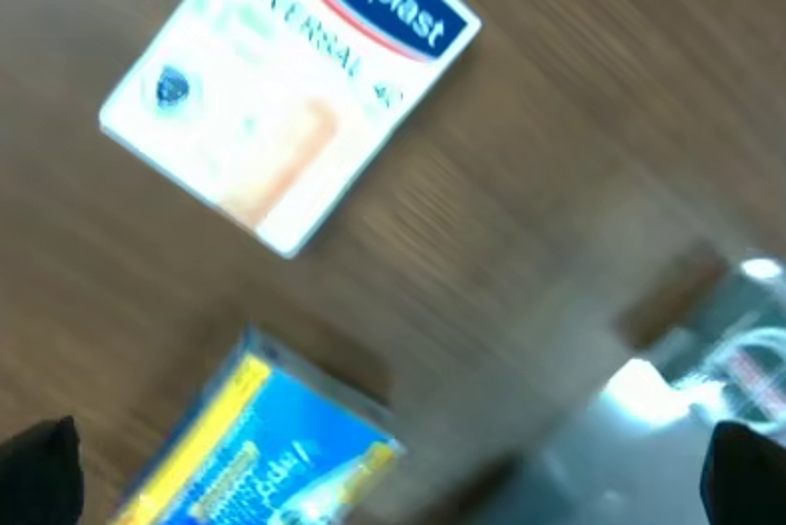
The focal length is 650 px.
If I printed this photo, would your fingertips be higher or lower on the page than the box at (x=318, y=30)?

In the photo, the fingertips appear lower than the box at (x=318, y=30).

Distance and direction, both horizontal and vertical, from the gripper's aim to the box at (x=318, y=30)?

3 centimeters to the left and 4 centimeters up.

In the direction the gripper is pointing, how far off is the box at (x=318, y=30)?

Close to 15 centimeters.

